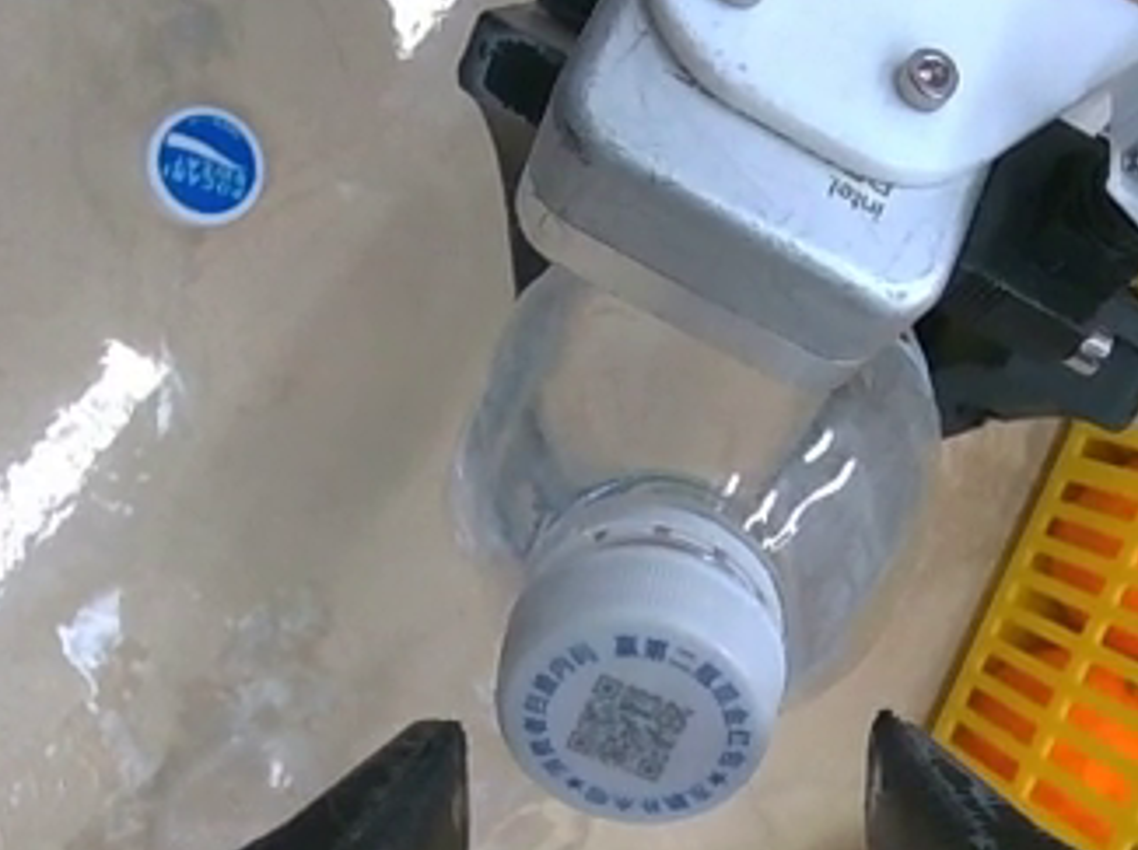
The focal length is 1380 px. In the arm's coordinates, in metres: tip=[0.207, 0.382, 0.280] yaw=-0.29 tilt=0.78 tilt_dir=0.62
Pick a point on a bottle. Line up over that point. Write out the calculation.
Bottle: at (698, 512)
Spot straight below the gripper: (662, 749)
Offset right in the picture ≈ 0.012 m
Offset up in the picture ≈ 0.021 m
Picture right, in the arm's axes = (cos(yaw), sin(yaw)) = (cos(-0.29), sin(-0.29)) = (0.958, -0.286)
Picture up, in the arm's axes = (-sin(yaw), cos(yaw)) = (0.286, 0.958)
Move = offset right · picture right + offset up · picture up = 0.012 · (0.958, -0.286) + 0.021 · (0.286, 0.958) = (0.018, 0.017) m
Goal = tip + move = (0.207, 0.382) + (0.018, 0.017) = (0.225, 0.399) m
Distance to move = √(0.018² + 0.017²) = 0.025 m
Lined up before moving (within 0.02 m)? 0.025 ≥ 0.02, so no
